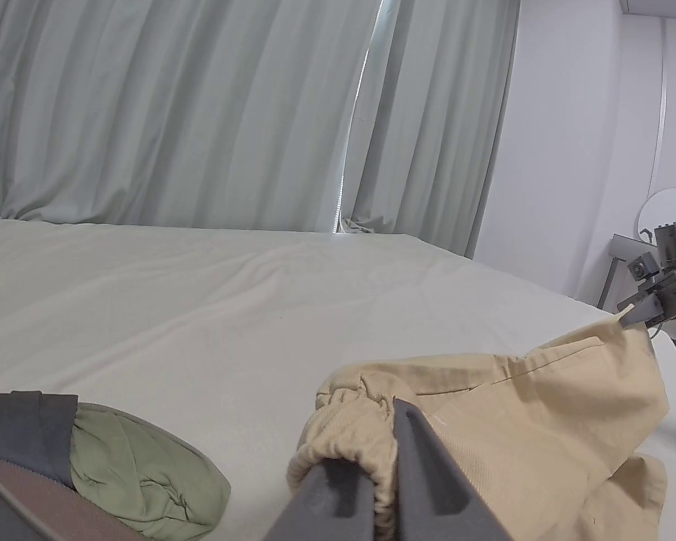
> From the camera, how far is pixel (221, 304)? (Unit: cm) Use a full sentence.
The camera sees pixel (221, 304) at a depth of 51.2 cm.
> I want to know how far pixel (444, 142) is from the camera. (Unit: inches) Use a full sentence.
In this image, the depth of pixel (444, 142) is roughly 64.7 in.
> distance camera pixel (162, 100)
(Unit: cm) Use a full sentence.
The camera is separated from pixel (162, 100) by 82.4 cm.
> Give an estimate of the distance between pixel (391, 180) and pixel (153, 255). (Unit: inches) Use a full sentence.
The direct distance between pixel (391, 180) and pixel (153, 255) works out to 46.9 in.
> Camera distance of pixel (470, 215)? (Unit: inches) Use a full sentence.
The camera sees pixel (470, 215) at a depth of 78.2 in.
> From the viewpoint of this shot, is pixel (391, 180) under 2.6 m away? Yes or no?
yes
